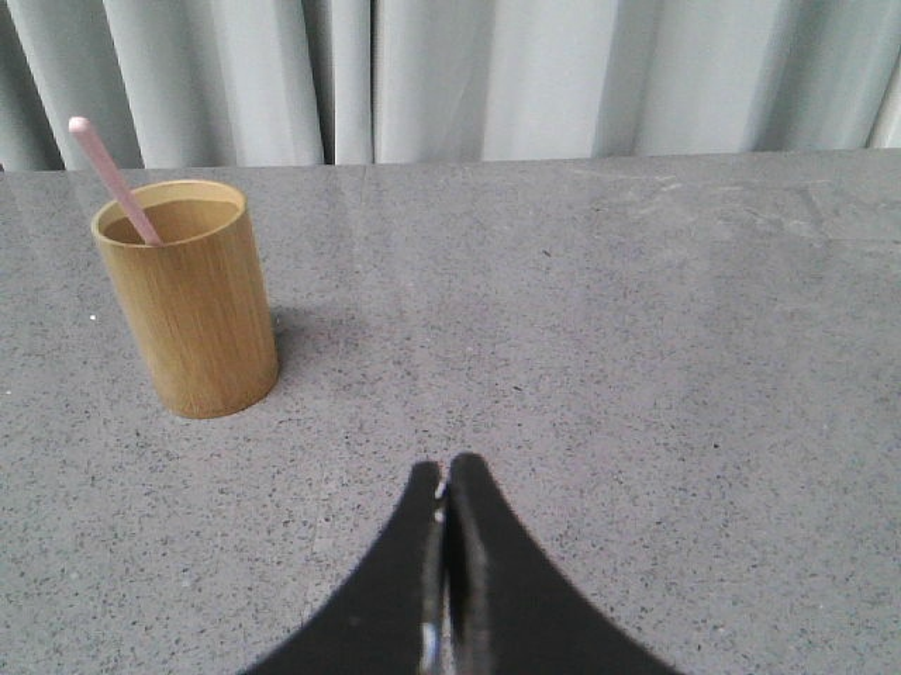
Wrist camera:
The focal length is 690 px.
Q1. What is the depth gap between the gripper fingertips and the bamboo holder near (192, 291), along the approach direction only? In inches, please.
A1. 10.4

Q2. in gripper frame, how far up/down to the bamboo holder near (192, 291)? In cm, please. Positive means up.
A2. -4.8

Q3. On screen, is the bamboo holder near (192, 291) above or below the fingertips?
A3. above

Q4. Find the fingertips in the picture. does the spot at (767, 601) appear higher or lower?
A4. lower

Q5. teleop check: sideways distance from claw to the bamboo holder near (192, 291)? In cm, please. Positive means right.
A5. -14.4

